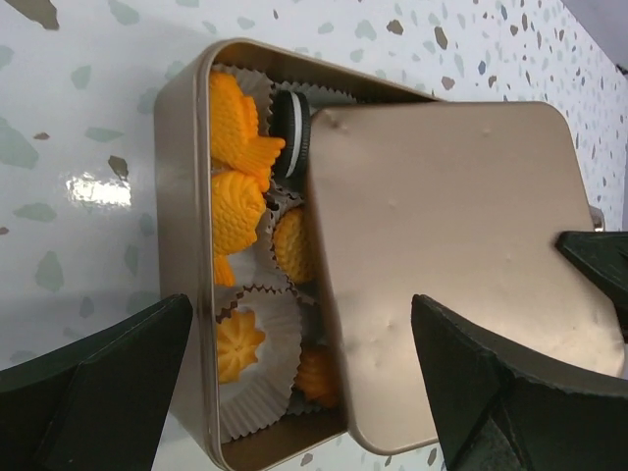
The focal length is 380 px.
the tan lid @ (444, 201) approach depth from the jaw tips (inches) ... 3.0
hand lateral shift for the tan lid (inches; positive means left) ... -3.1
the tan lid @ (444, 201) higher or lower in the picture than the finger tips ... higher
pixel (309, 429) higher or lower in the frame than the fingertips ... lower
